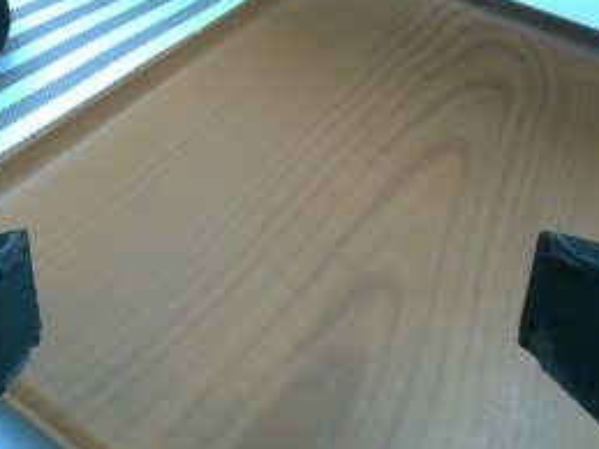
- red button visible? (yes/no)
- No.
- Find the real distance, not the image one, between pixel (507, 332) and pixel (149, 413).
- ~127 mm.
